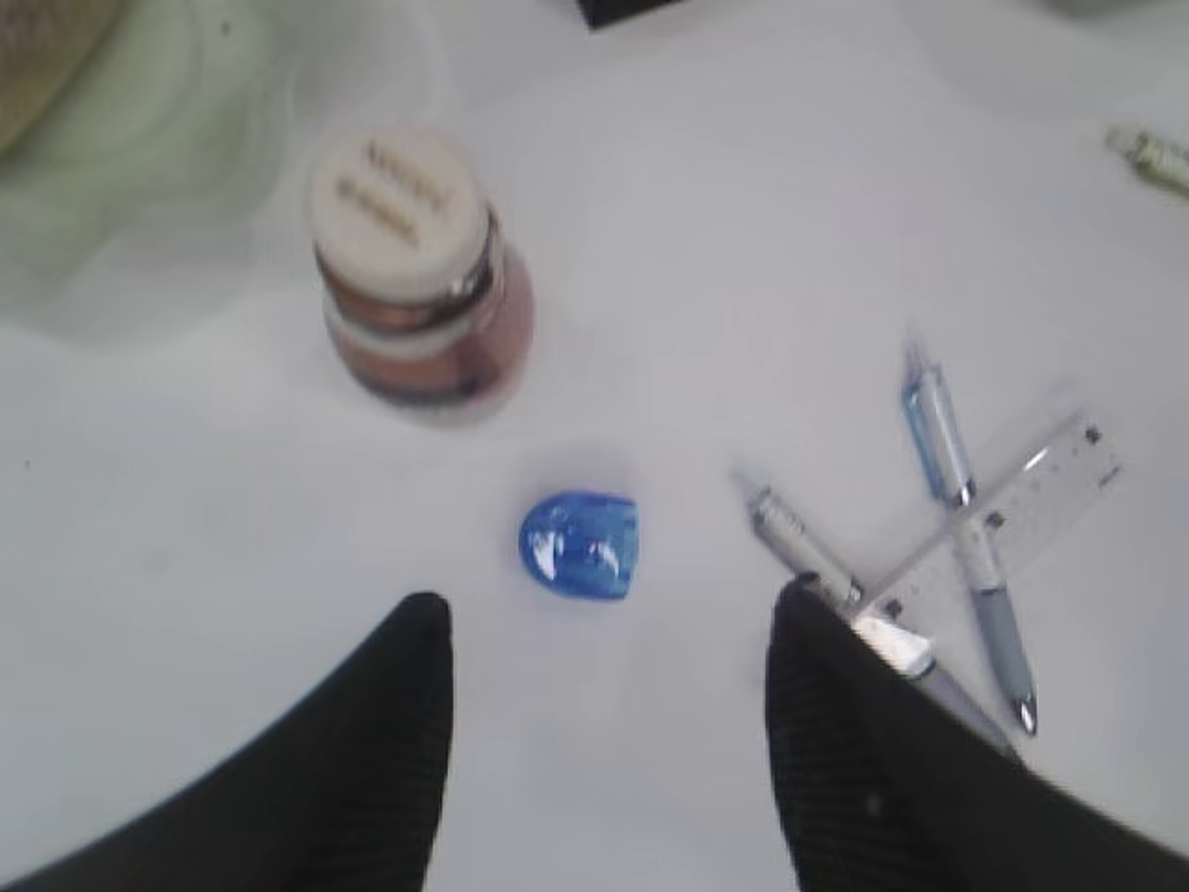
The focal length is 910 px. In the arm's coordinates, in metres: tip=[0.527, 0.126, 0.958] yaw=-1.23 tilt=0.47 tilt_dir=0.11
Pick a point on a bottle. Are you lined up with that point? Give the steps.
Bottle: pixel (428, 305)
Spot straight below the gripper: (538, 558)
Error right in the image ≈ -0.029 m
Error up in the image ≈ 0.058 m
Image right, in the arm's axes = (cos(yaw), sin(yaw)) = (cos(-1.23), sin(-1.23)) = (0.334, -0.942)
Image up, in the arm's axes = (-sin(yaw), cos(yaw)) = (0.942, 0.334)
Move = error right × image right + error up × image up = -0.029 × (0.334, -0.942) + 0.058 × (0.942, 0.334) = (0.045, 0.047) m
Target = tip + move = (0.527, 0.126) + (0.045, 0.047) = (0.572, 0.173) m
Length of the move = √(0.045² + 0.047²) = 0.065 m
Lined up (within 0.02 m)? 0.065 ≥ 0.02, so no
